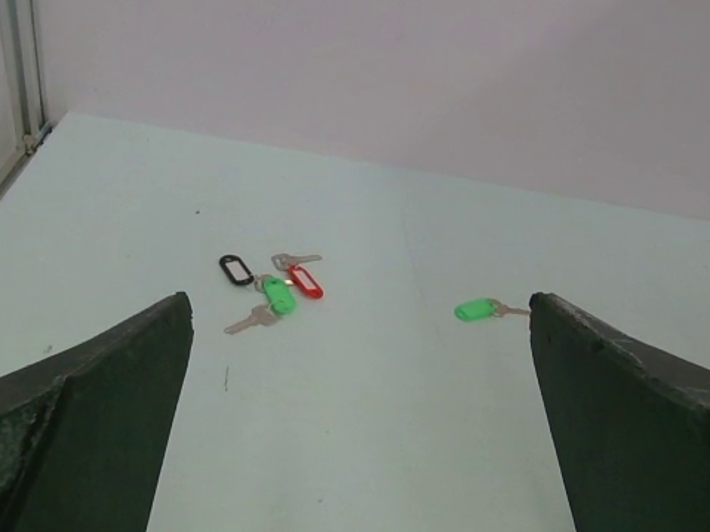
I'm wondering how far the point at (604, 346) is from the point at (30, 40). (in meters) 0.729 meters
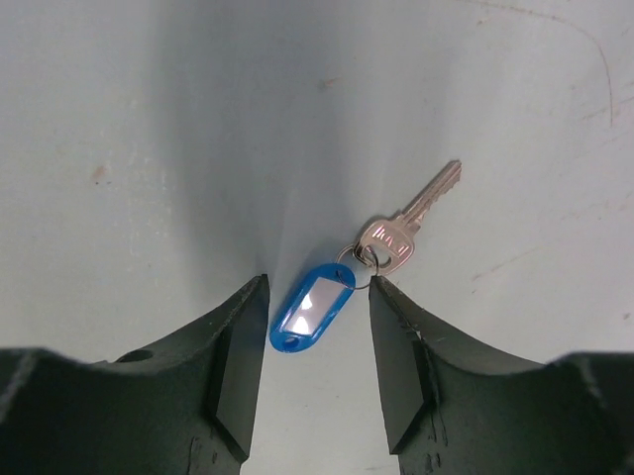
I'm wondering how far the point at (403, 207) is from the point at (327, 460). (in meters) 0.155 meters
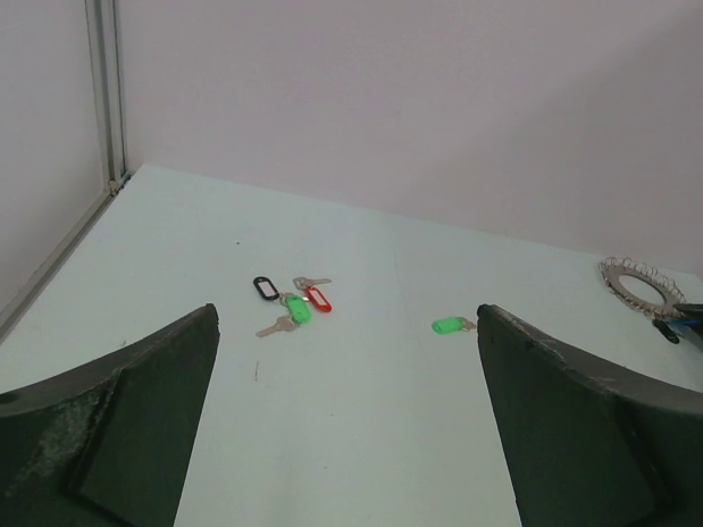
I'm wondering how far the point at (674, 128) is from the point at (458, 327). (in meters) 0.497 meters
